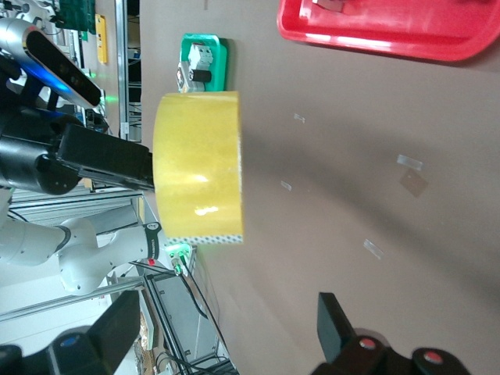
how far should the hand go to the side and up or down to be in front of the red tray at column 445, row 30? 21.3 centimeters to the right and 20.5 centimeters up.
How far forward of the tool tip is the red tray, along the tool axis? Still 16.9 centimeters.
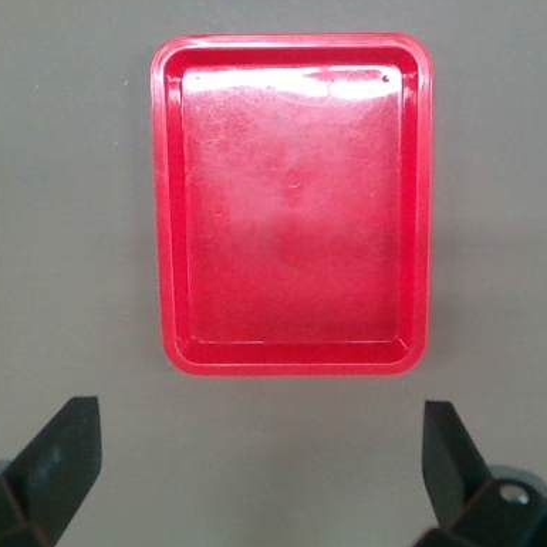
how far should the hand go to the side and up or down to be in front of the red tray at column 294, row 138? 0.6 centimeters to the right and 8.8 centimeters up.
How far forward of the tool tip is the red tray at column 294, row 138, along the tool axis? Still 39.7 centimeters.
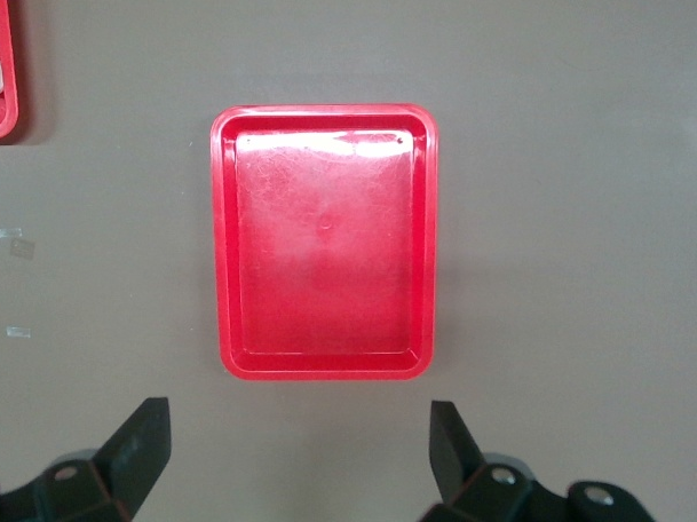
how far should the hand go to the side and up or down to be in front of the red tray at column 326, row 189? 0.6 centimeters to the right and 8.8 centimeters up.
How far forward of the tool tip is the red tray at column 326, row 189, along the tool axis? Still 39.6 centimeters.
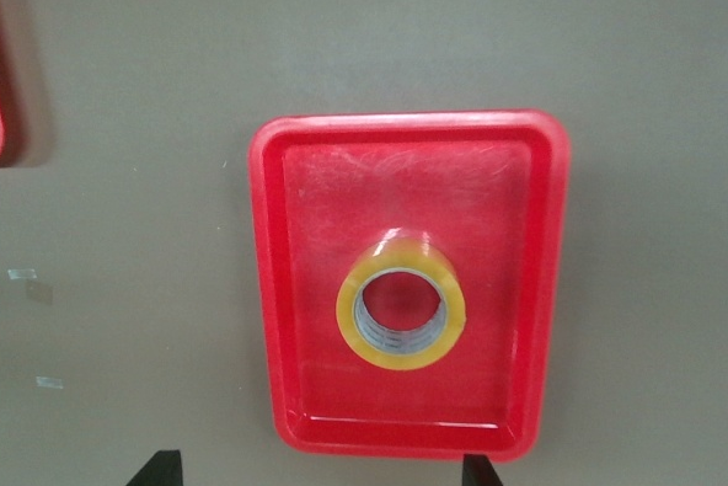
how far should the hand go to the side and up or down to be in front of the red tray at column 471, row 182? 11.3 centimeters to the right and 12.6 centimeters up.
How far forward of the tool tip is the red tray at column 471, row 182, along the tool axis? Still 27.0 centimeters.
